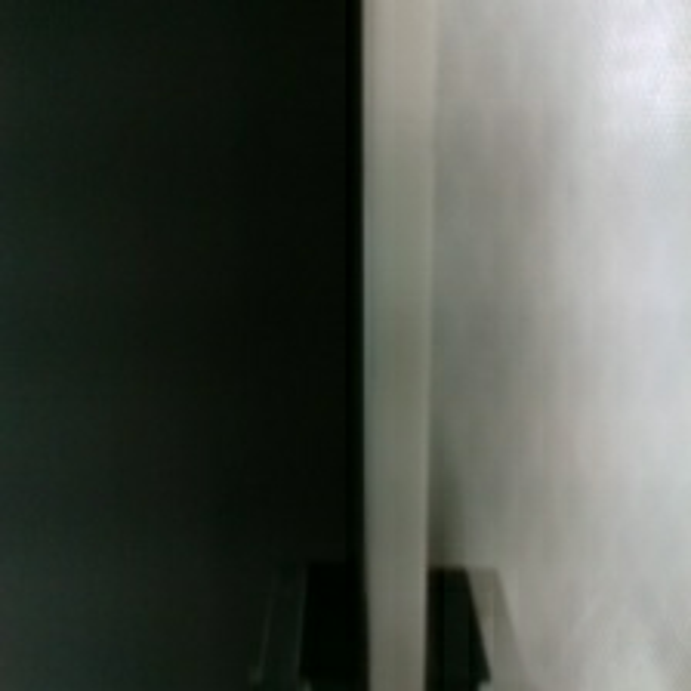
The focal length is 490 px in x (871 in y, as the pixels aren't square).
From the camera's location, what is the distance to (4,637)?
131mm
